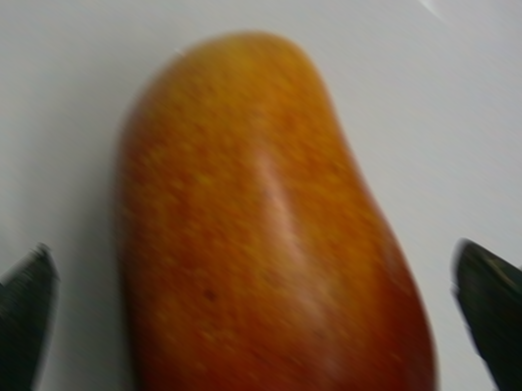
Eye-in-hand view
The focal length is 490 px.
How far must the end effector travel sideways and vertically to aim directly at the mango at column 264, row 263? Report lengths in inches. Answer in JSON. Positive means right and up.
{"right_in": 0.0, "up_in": 0.7}
